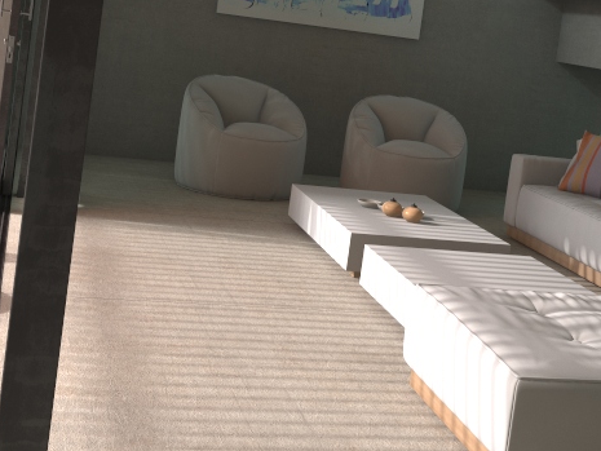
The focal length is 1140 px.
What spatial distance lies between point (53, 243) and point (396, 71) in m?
7.01

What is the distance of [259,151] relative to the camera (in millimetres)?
7897

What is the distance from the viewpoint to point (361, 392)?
4.28 metres

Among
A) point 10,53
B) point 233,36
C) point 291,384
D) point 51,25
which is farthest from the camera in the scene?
point 233,36

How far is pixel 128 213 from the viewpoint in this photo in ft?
23.0

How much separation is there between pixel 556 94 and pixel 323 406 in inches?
254

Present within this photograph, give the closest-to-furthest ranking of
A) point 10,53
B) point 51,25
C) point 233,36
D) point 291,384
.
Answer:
point 51,25 < point 291,384 < point 10,53 < point 233,36

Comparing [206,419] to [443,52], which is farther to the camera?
[443,52]

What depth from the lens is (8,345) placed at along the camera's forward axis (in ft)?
9.23

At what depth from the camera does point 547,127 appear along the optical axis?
9939mm

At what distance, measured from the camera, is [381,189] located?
8131mm

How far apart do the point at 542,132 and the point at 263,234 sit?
395cm

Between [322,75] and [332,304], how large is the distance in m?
4.25

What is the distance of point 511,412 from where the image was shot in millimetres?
3403

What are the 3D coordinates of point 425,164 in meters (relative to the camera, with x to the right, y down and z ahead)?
(0.89, -0.43, 8.09)

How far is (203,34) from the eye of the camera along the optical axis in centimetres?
912

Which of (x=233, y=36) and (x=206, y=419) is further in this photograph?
(x=233, y=36)

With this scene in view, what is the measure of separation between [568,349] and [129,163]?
18.9 feet

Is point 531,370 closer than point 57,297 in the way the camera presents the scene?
No

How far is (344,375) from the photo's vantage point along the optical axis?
14.6 ft

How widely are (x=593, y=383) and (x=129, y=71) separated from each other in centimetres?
626

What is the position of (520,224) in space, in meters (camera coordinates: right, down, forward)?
(1.45, -0.01, 7.51)

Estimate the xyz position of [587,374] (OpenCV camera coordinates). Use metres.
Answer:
(0.87, 0.45, 3.48)
